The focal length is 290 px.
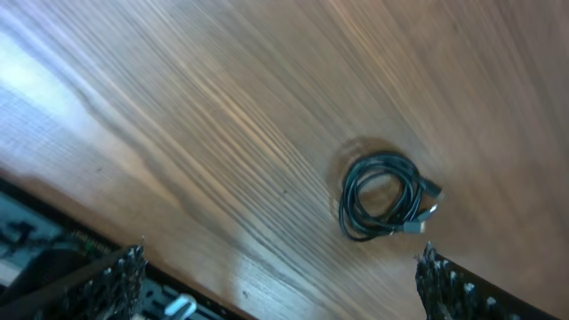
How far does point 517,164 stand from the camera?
1.338ft

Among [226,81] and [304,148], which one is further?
[304,148]

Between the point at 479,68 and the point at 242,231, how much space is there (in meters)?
0.352

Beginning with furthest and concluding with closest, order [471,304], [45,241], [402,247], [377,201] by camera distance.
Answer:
[402,247], [377,201], [45,241], [471,304]

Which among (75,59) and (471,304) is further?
(75,59)

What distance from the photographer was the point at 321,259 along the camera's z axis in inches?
16.01

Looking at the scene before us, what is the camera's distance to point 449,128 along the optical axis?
1.202 ft

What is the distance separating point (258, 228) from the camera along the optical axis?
1.211 ft

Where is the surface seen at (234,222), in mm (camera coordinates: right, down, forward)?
(-63, 77, 360)

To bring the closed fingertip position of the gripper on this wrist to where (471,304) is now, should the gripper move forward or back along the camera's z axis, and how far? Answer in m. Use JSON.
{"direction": "back", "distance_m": 0.025}

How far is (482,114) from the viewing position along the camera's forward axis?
368 millimetres

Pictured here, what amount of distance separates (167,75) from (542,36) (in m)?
0.435

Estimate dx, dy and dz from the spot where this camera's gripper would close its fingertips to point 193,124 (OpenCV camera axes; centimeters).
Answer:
(-9.7, -7.2, 21.2)

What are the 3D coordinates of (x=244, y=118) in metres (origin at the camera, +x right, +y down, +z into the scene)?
(-0.045, -0.046, 0.315)

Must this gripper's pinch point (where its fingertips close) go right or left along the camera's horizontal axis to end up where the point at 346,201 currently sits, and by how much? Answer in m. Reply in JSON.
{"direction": "right", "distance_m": 0.078}

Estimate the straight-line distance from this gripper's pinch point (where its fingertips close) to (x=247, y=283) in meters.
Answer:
0.337

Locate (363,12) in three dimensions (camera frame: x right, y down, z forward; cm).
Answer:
(8.1, -15.4, 29.7)

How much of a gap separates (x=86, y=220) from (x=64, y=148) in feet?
0.281

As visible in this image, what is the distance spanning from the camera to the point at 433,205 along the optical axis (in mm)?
406

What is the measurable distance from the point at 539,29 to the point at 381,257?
349 mm

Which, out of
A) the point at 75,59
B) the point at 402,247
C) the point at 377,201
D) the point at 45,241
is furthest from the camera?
the point at 402,247

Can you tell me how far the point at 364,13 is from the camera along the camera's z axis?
298 mm

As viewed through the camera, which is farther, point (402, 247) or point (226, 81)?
point (402, 247)

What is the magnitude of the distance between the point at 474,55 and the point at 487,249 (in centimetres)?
31.3

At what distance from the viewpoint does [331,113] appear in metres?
0.330

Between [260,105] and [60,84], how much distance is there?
0.192m

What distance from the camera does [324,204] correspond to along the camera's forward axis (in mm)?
374
